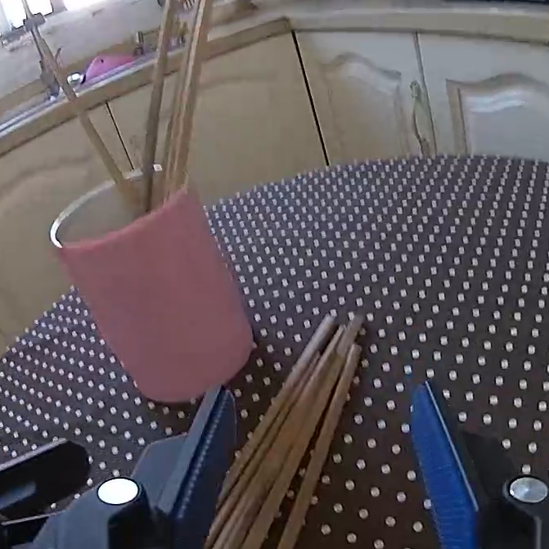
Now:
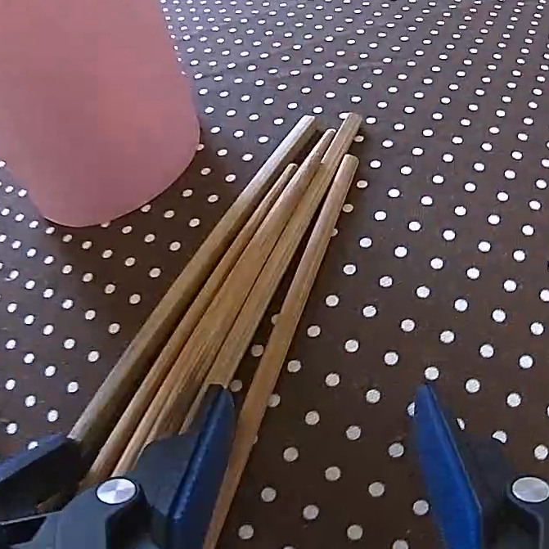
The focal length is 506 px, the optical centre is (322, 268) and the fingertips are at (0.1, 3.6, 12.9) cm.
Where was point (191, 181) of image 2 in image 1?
[250, 370]
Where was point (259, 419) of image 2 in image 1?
[301, 524]
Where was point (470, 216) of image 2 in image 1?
[459, 378]
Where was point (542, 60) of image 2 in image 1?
[510, 248]
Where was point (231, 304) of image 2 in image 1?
[285, 442]
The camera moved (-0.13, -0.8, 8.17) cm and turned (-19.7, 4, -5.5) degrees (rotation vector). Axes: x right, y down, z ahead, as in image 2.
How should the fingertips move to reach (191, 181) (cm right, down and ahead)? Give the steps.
Same point in image 1: (250, 370)
Lens distortion: too large to triangulate
Depth by eye ≈ 18.1 cm
Right of the camera ≈ -4.9 cm
Down from the camera ≈ -3.2 cm
Offset = (right, down, depth) − fingertips = (-4.9, -3.2, 18.1) − (0.1, 3.6, 12.9) = (-5.0, -6.8, 5.2) cm
Would closing now pinch that exact spot? no
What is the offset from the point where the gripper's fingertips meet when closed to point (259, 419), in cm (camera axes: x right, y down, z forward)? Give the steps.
Same point in image 1: (301, 524)
Lens distortion: too large to triangulate
Depth by eye ≈ 12.5 cm
Right of the camera ≈ -1.6 cm
Down from the camera ≈ 3.9 cm
Offset = (right, down, depth) − fingertips = (-1.6, 3.9, 12.5) − (0.1, 3.6, 12.9) = (-1.7, 0.3, -0.4) cm
Would closing now pinch that exact spot? yes
